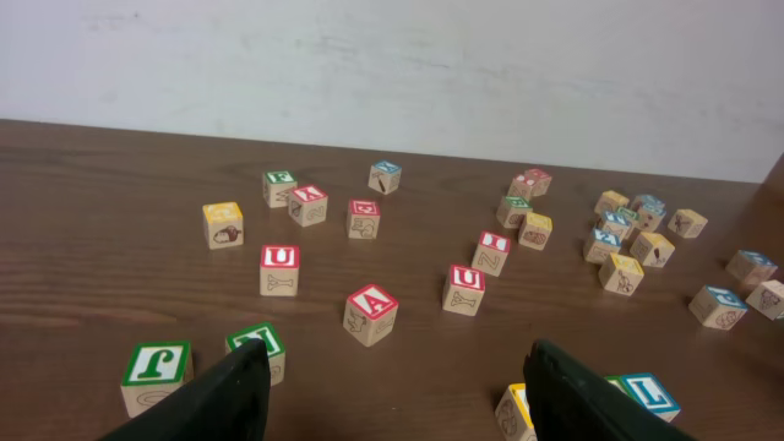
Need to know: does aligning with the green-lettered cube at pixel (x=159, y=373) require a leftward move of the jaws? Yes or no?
Yes.
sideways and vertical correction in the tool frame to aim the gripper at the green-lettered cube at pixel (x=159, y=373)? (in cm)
Left: 13.3 centimetres / down: 10.4 centimetres.
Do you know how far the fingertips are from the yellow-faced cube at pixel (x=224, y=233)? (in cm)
30.9 centimetres.
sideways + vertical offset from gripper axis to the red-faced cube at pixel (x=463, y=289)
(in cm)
Right: 5.9 centimetres / down: 12.9 centimetres.
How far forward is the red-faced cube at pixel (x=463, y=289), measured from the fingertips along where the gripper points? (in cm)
20.8 centimetres.
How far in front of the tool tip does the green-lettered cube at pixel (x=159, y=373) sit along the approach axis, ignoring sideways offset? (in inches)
3.6 inches.
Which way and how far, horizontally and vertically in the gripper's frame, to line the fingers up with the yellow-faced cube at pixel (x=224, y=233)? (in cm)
Left: 15.5 centimetres / down: 9.7 centimetres.
